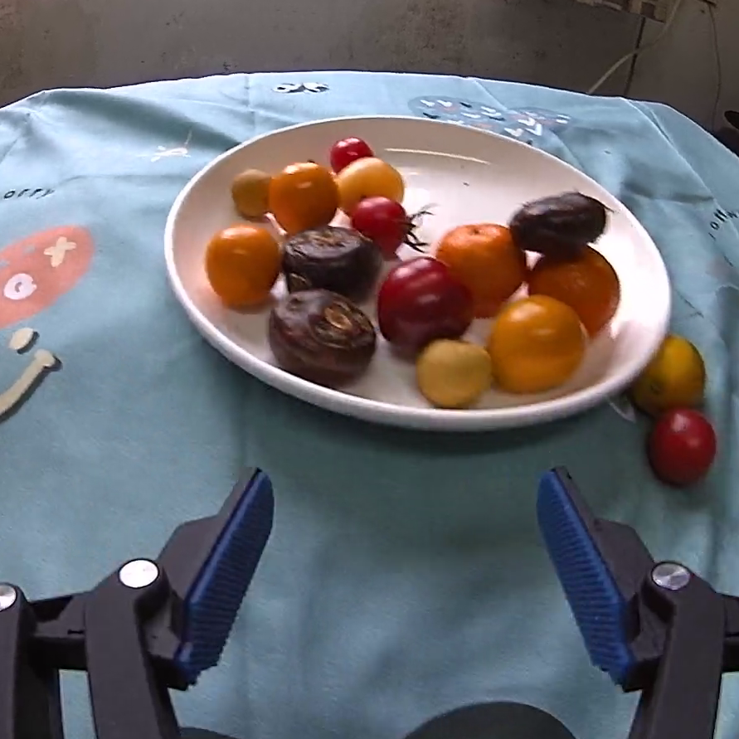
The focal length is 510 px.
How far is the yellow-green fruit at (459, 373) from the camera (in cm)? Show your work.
Actual size ≈ 2.8 cm
Edges: (416, 373), (491, 373)
Apparent size = 491 - 416 = 75 px
Distance from the camera = focal length * actual size / apparent size = 510 * 2.8 / 75 = 19.0 cm
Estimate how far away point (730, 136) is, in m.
1.032
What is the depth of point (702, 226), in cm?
32.9
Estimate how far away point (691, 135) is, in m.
0.491
